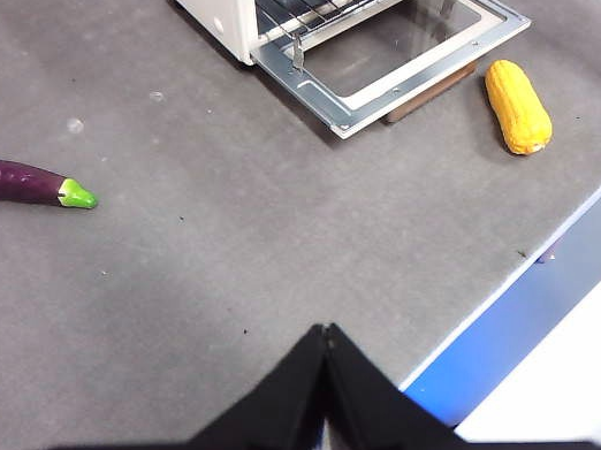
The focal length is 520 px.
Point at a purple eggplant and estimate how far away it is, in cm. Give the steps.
Pixel: (5, 178)
Edges: (20, 202), (23, 164)
Size in the image = √((23 − 20)² + (202 − 164)²) = 38 px
Real size ≈ 3.7 cm
Depth = focal length × real size ÷ size in the image = 520 × 3.7 ÷ 38 = 50.6 cm
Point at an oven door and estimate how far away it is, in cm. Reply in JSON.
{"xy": [409, 44], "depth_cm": 65.1}
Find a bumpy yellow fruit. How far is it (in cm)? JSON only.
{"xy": [519, 106], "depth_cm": 55.0}
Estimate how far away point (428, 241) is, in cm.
50.5
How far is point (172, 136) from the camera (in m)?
0.565
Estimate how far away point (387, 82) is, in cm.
55.7
